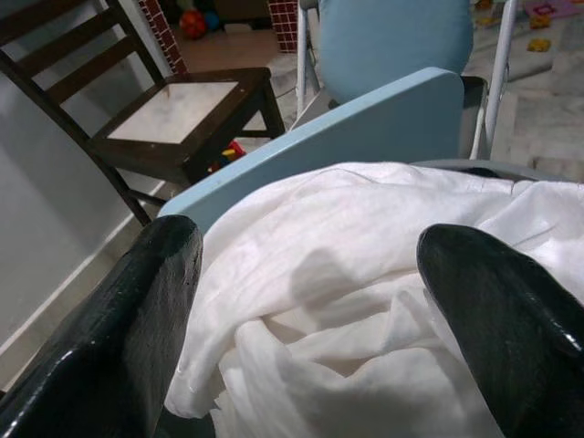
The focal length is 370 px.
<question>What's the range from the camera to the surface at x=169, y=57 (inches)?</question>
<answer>around 49 in</answer>
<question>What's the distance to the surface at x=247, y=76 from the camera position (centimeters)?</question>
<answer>around 98 cm</answer>
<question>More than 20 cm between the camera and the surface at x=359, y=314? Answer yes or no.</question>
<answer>no</answer>
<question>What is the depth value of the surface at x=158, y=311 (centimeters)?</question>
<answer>around 7 cm</answer>
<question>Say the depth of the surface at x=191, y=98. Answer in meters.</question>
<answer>around 0.98 m</answer>
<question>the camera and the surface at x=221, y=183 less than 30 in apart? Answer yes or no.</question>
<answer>yes</answer>
